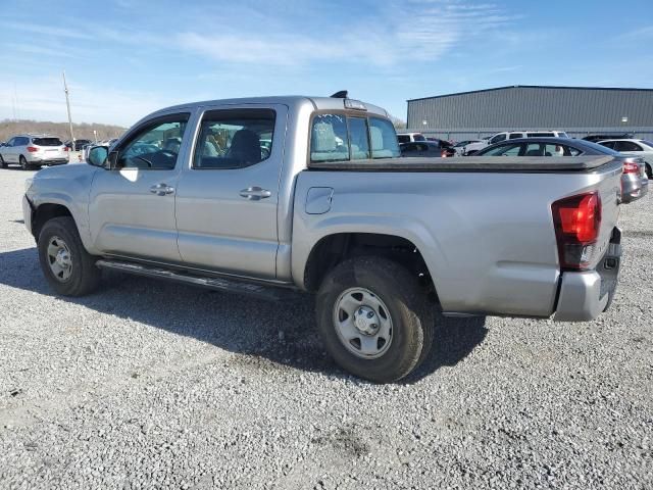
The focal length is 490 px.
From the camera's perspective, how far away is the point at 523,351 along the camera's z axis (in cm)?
377

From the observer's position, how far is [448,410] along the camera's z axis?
2977 mm

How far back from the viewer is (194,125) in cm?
414

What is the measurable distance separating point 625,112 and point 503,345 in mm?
54302

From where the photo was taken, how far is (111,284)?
5637 millimetres

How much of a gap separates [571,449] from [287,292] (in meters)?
2.11

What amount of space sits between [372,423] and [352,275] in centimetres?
95

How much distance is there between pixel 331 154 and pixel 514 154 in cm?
910

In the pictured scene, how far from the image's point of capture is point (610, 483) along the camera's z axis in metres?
2.30

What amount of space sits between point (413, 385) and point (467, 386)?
358mm

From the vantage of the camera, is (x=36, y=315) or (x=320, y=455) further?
(x=36, y=315)

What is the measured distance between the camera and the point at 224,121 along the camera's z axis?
404cm

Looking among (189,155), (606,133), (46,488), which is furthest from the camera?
(606,133)

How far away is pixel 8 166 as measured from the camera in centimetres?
2800

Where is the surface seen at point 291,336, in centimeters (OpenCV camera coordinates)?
(-30, 77, 412)

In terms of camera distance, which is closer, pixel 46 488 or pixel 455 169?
pixel 46 488

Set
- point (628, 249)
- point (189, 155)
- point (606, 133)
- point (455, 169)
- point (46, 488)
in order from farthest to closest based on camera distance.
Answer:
point (606, 133), point (628, 249), point (189, 155), point (455, 169), point (46, 488)

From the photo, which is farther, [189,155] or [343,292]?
[189,155]

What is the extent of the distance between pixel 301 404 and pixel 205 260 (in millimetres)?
1569

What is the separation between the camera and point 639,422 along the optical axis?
9.14 ft

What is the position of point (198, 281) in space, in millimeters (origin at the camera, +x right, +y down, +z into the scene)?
(-1064, 301, 4035)

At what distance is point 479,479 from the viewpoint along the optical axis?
237 centimetres

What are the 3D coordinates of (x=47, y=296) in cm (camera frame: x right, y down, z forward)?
(-302, 56, 525)
